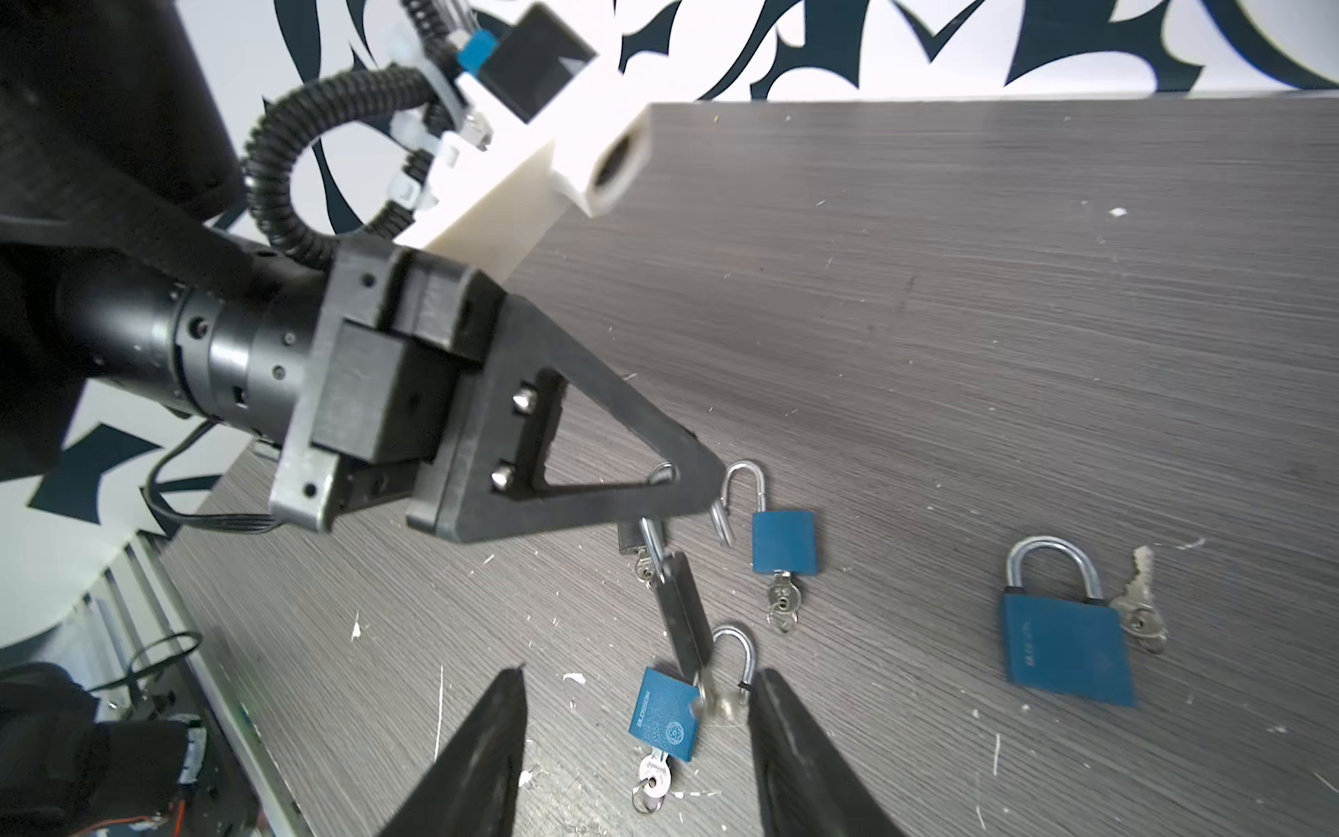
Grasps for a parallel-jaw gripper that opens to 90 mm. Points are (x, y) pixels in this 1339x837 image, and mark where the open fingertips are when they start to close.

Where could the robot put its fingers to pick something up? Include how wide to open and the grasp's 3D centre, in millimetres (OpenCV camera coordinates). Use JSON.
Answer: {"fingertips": [[971, 598], [1141, 626]], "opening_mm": 67, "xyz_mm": [207, 88, 234]}

